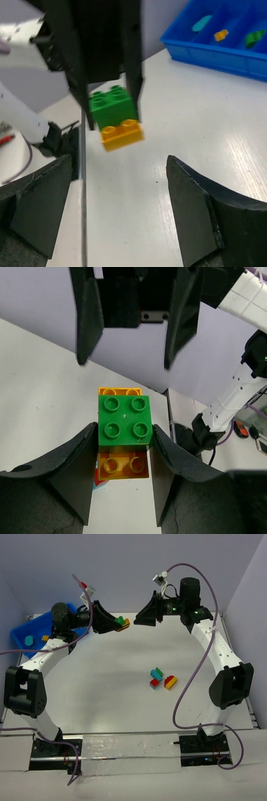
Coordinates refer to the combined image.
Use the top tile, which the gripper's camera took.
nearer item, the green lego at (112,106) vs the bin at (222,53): The green lego.
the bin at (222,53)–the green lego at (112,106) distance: 44 cm.
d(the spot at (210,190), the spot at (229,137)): 43 cm.
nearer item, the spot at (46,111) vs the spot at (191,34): The spot at (191,34).
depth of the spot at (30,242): 9 cm.
